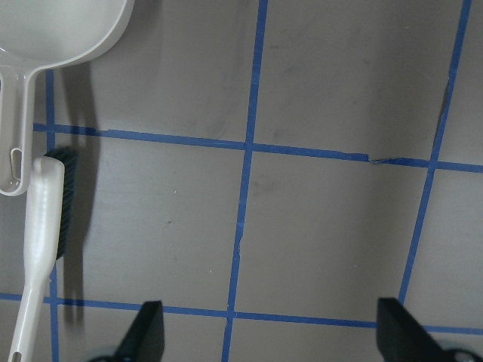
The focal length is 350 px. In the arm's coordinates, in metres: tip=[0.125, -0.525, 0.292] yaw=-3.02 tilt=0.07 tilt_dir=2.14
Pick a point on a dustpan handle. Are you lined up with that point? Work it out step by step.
Dustpan handle: pixel (17, 92)
Where the gripper would land: (247, 189)
Error right in the picture ≈ -0.230 m
Error up in the picture ≈ 0.121 m
Picture right, in the arm's axes = (cos(yaw), sin(yaw)) = (cos(-3.02), sin(-3.02)) = (-0.993, -0.121)
Picture up, in the arm's axes = (-sin(yaw), cos(yaw)) = (0.121, -0.993)
Move = error right × picture right + error up × picture up = -0.230 × (-0.993, -0.121) + 0.121 × (0.121, -0.993) = (0.243, -0.092) m
Target = tip + move = (0.125, -0.525) + (0.243, -0.092) = (0.368, -0.617) m
Distance to move = √(0.243² + (-0.092)²) = 0.260 m
Lined up (within 0.02 m)? 0.260 ≥ 0.02, so no
